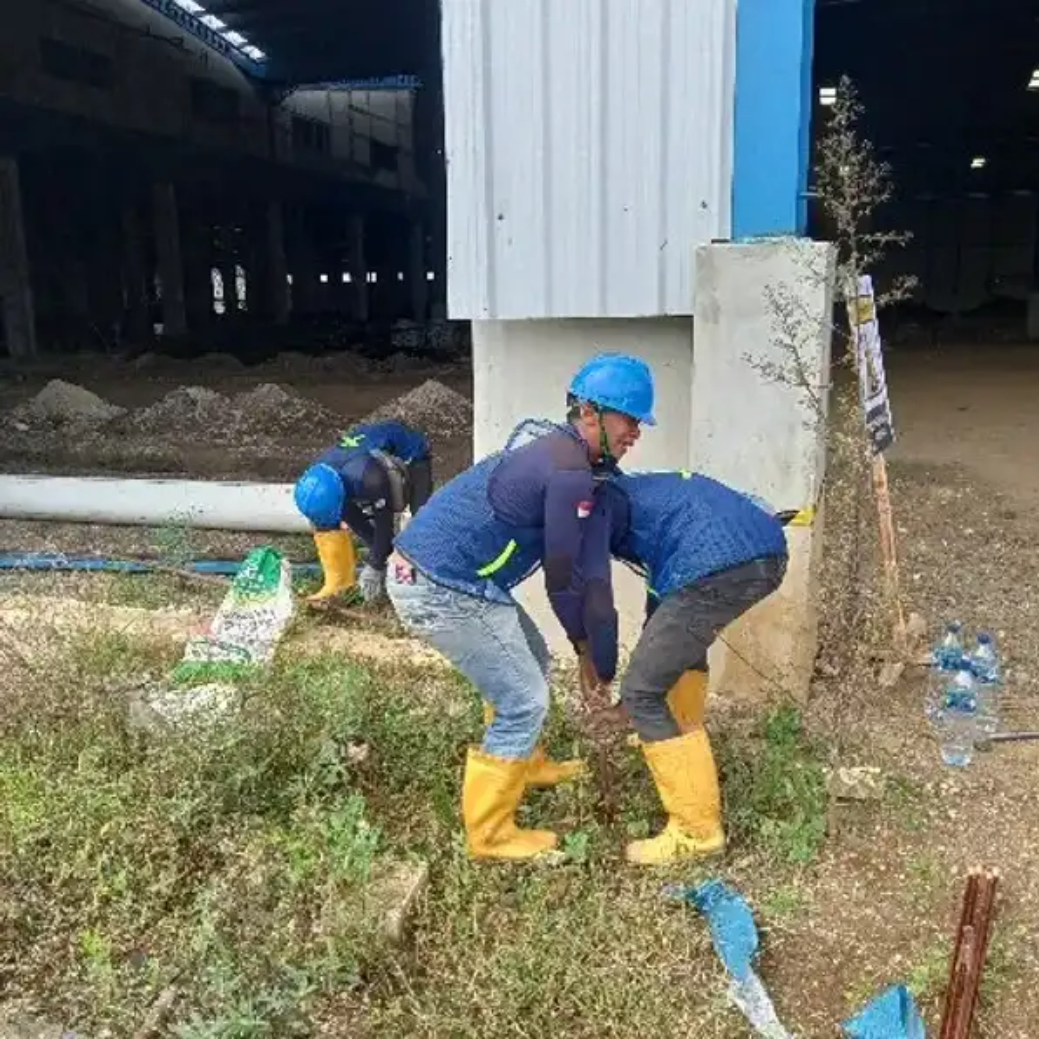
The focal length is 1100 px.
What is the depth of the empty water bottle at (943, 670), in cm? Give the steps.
Opposite edges: (951, 623), (934, 718)
Real size ≈ 36.0 cm
Size in pixels = √((951 - 934)² + (718 - 623)²) = 97 px
Depth = focal length · real size / size in pixels = 1100 · 36.0 / 97 = 408.2 cm
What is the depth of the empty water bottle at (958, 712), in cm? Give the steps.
Opposite edges: (959, 669), (957, 766)
Real size ≈ 34.1 cm
Size in pixels = √((959 - 957)² + (766 - 669)²) = 97 px
Depth = focal length · real size / size in pixels = 1100 · 34.1 / 97 = 386.7 cm
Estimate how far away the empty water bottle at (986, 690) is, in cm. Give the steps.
Opposite edges: (982, 632), (994, 734)
Real size ≈ 37.5 cm
Size in pixels = √((994 - 982)² + (734 - 632)²) = 103 px
Depth = focal length · real size / size in pixels = 1100 · 37.5 / 103 = 400.5 cm
